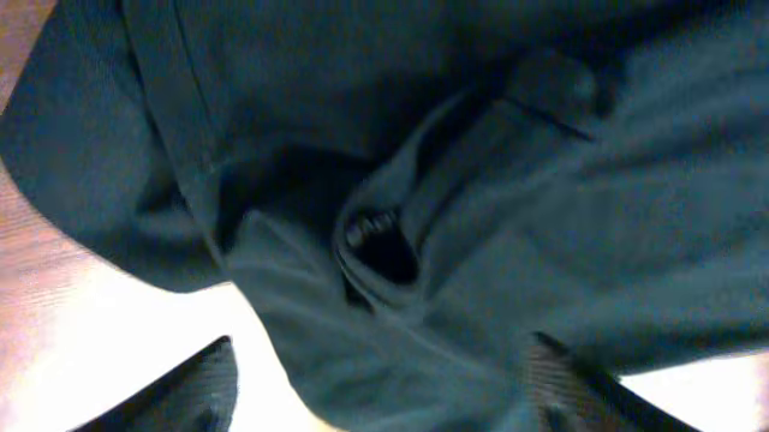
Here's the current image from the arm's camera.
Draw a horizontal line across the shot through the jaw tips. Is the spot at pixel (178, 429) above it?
no
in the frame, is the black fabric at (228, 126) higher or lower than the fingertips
higher
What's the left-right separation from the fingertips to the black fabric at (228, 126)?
0.061 m left
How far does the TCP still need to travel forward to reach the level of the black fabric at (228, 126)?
0.083 m
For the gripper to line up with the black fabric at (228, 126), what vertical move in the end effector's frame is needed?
0.037 m up
